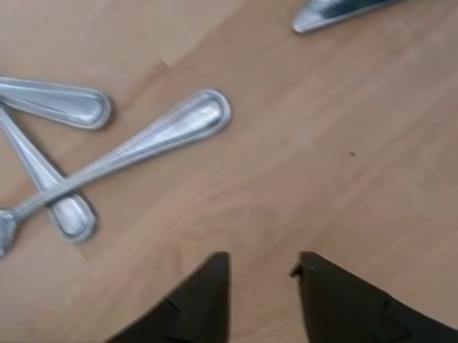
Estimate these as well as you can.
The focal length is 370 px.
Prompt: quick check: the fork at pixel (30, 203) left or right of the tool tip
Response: left

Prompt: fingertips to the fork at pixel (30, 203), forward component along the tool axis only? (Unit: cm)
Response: ~7.7cm

